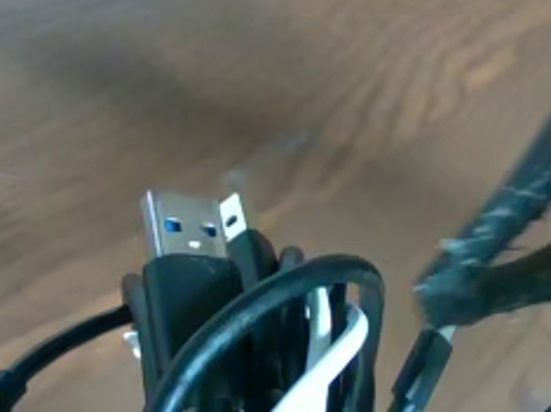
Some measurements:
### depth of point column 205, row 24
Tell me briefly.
The camera is 22.0 inches from point column 205, row 24.

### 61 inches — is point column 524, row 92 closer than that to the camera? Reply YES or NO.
YES.

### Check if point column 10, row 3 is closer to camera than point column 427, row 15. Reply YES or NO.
YES.

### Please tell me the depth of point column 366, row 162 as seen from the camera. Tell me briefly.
Approximately 21.9 inches.

